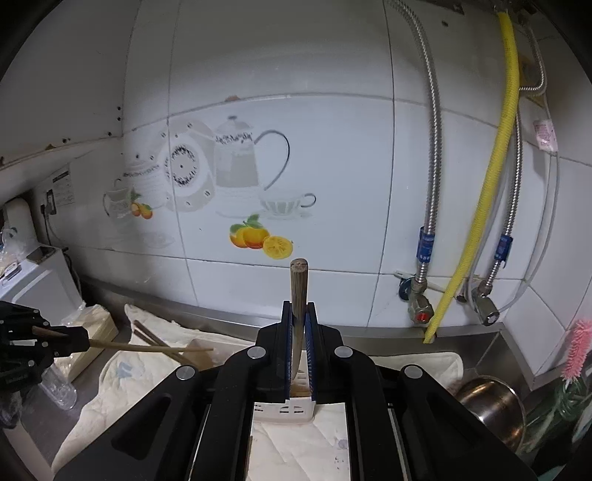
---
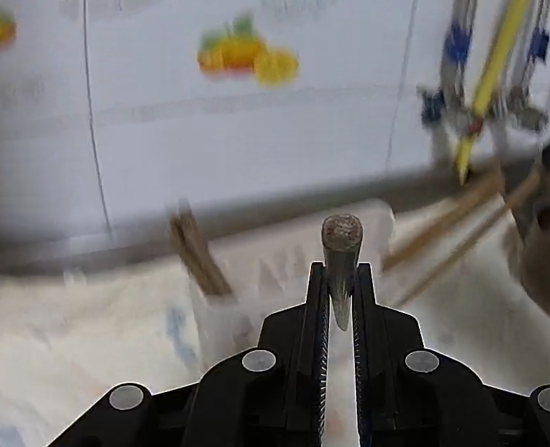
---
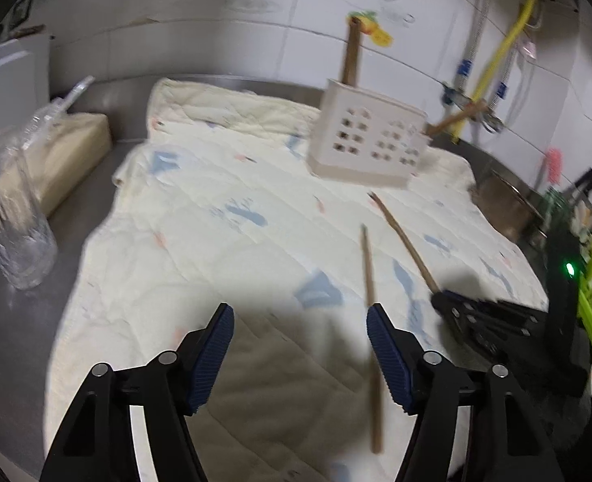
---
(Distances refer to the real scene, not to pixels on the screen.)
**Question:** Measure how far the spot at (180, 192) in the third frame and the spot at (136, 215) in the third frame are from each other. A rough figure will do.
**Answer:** 6 centimeters

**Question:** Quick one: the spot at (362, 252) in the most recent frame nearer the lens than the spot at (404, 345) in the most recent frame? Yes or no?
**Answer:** no

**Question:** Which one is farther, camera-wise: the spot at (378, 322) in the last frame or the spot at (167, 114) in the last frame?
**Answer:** the spot at (167, 114) in the last frame

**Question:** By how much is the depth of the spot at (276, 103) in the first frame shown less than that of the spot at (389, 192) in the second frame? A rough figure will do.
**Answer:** 26 centimeters

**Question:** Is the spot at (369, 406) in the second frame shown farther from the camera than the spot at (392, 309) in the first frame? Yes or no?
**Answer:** no

